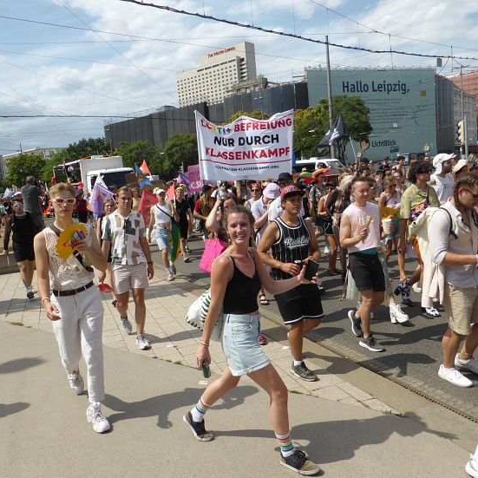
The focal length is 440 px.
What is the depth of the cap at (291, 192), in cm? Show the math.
Edges: (279, 196), (302, 191)
Real span across the view ≈ 21.1 cm
Span in pixels = √((302 - 279)² + (196 - 191)²) = 24 px
Distance from the camera = focal length × real span / span in pixels = 440 × 21.1 / 24 = 386.8 cm
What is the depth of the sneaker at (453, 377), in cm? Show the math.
Edges: (439, 368), (472, 385)
Real span across the view ≈ 31.3 cm
Span in pixels = √((472 - 439)² + (385 - 368)²) = 37 px
Distance from the camera = focal length × real span / span in pixels = 440 × 31.3 / 37 = 372.2 cm
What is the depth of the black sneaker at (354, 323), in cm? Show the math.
Edges: (352, 309), (359, 337)
Real span across the view ≈ 31.3 cm
Span in pixels = √((359 - 352)² + (337 - 309)²) = 29 px
Distance from the camera = focal length × real span / span in pixels = 440 × 31.3 / 29 = 474.9 cm
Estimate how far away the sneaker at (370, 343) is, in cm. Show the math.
Edges: (360, 338), (384, 350)
Real span across the view ≈ 27.5 cm
Span in pixels = √((384 - 360)² + (350 - 338)²) = 27 px
Distance from the camera = focal length × real span / span in pixels = 440 × 27.5 / 27 = 448.1 cm
